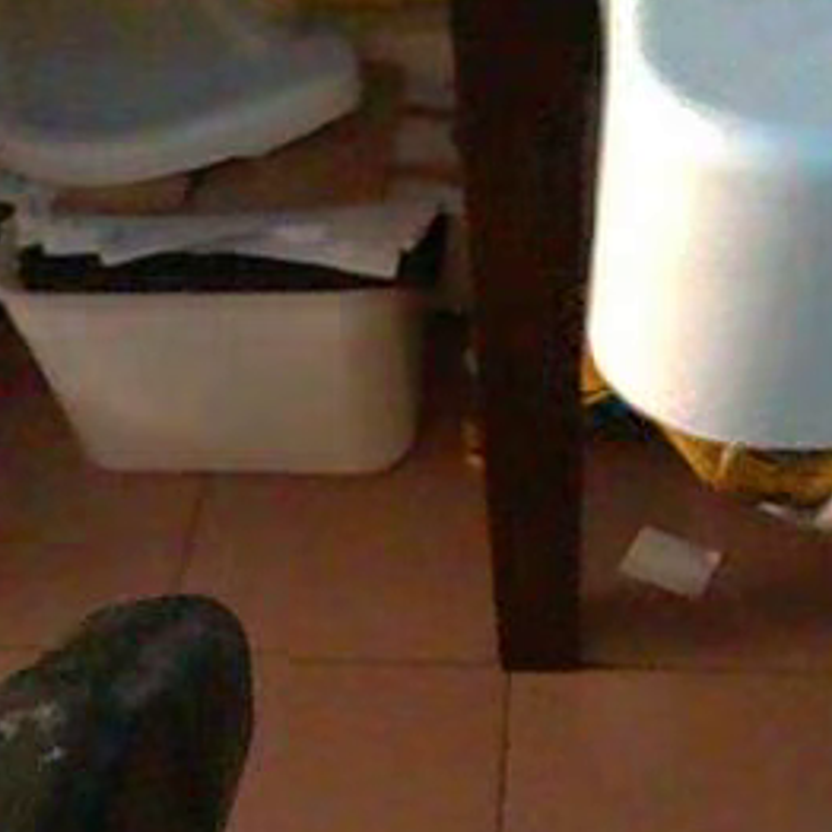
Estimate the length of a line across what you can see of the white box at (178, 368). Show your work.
Actual size ≈ 29.6 cm
Edge pixels: (34, 352), (419, 396)
Size in the image = √((419 − 34)² + (396 − 352)²) = 388 px
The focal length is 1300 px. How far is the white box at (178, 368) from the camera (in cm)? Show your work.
Depth = focal length × actual size / size in the image = 1300 × 29.6 / 388 = 99.2 cm
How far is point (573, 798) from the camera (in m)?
0.879
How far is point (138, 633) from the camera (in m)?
0.087
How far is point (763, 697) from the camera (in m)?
0.909
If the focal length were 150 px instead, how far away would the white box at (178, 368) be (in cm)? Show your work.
Depth = focal length × actual size / size in the image = 150 × 29.6 / 388 = 11.4 cm
